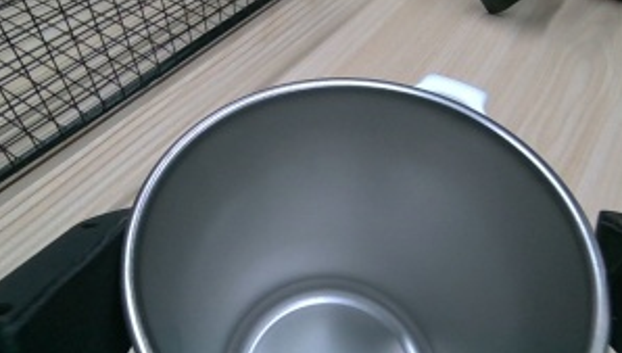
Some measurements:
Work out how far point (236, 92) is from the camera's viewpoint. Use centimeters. 26.4
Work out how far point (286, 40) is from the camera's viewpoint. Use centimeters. 30.0
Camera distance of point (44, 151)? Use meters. 0.226
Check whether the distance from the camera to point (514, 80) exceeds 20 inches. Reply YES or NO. NO
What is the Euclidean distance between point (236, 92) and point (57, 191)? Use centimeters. 10.6
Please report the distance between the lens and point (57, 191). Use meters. 0.214
